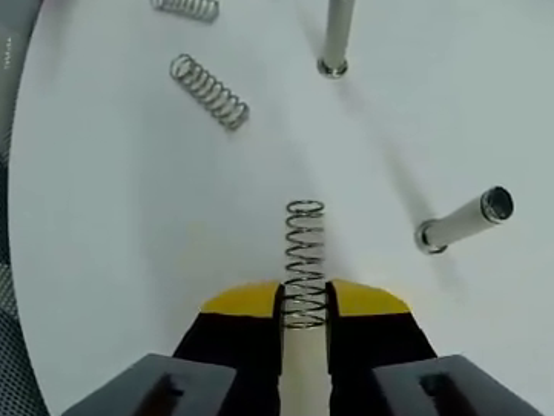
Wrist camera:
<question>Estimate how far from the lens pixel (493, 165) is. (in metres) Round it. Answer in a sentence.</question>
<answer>I'd estimate 0.15 m.</answer>
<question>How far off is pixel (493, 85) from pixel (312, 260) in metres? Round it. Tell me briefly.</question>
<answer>About 0.15 m.</answer>
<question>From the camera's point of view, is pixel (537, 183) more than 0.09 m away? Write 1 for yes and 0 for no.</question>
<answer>1</answer>
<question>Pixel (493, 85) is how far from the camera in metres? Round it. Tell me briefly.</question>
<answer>Maybe 0.16 m.</answer>
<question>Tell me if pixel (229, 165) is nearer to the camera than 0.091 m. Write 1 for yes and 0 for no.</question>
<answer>0</answer>
